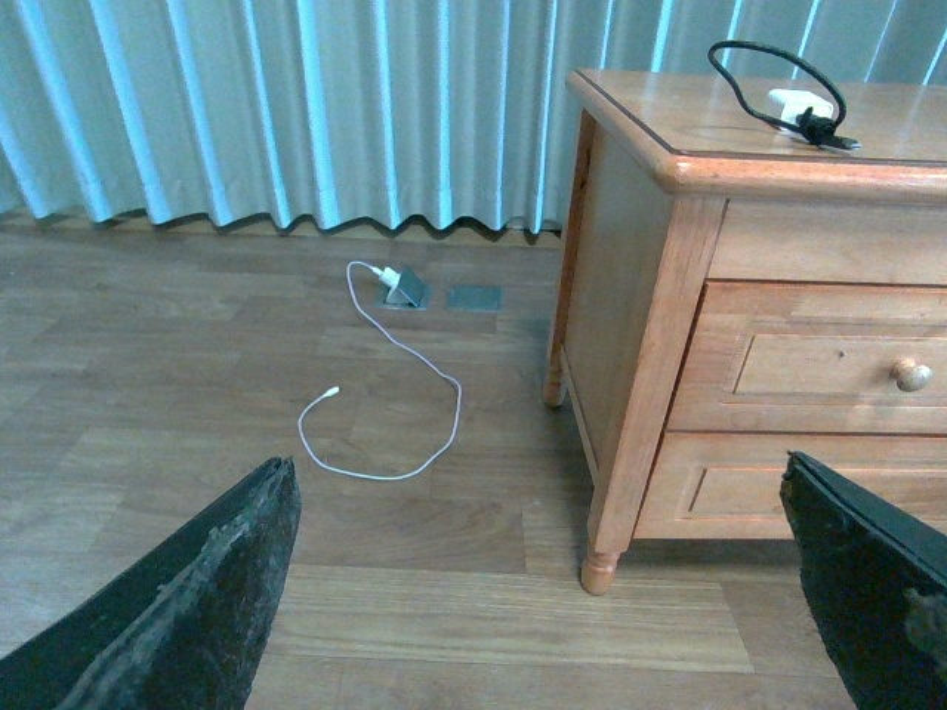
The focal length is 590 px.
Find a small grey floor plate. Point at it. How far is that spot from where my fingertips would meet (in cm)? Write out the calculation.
Where the fingertips would meet: pixel (524, 488), depth ≈ 10.2 cm
Small grey floor plate: pixel (462, 296), depth ≈ 133.6 cm
Forward = object depth − fingertip depth = 133.6 − 10.2 = 123.4 cm
Right of the fingertips ≈ -3.3 cm
Down from the fingertips ≈ -17.3 cm
Distance = √(forward² + right² + down²) = √(123.4² + (-3.3)² + (-17.3)²) = 124.7 cm
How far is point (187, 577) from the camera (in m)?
0.070
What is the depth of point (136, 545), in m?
0.746
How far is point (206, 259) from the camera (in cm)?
147.1
